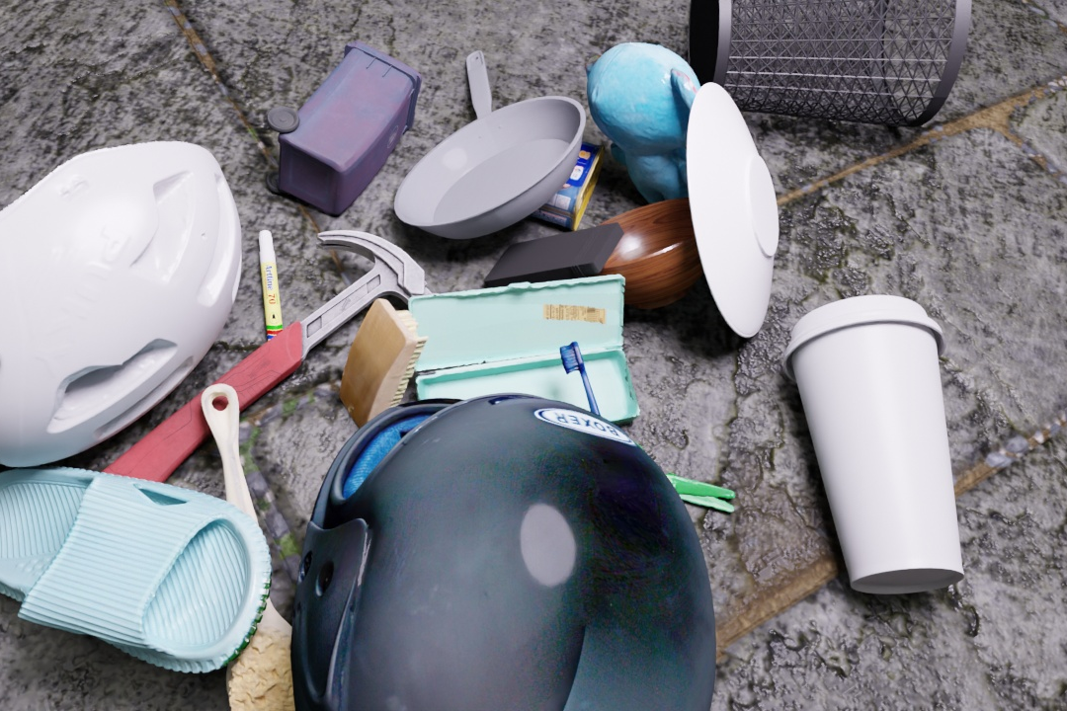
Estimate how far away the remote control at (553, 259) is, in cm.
82.4
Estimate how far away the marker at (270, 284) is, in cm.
82.2
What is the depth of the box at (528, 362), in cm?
76.6
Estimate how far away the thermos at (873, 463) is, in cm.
73.9
